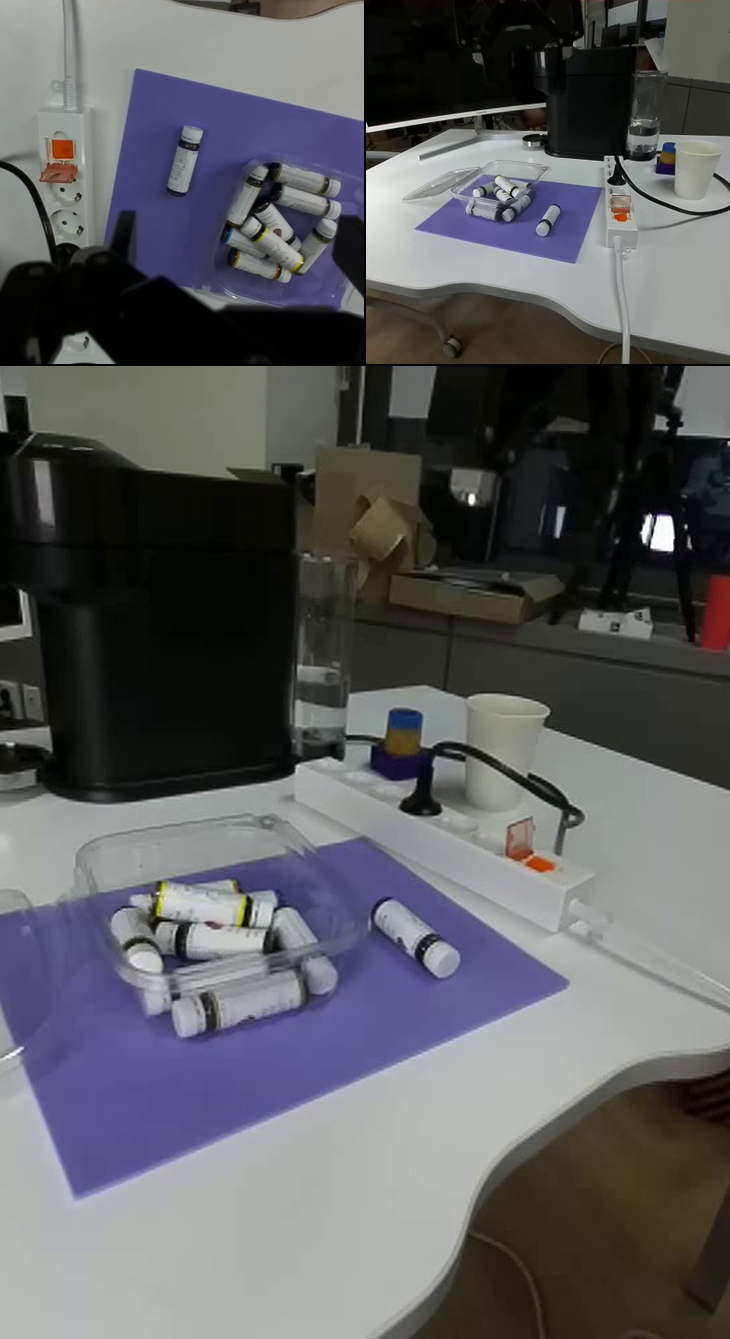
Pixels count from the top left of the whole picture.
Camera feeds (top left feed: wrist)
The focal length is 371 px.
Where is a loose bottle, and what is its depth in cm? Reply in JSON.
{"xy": [184, 164], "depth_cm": 40.6}
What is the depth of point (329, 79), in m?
0.396
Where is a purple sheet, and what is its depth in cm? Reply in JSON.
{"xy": [156, 243], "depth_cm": 47.4}
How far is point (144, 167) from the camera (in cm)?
43.4
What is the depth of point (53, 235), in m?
0.439
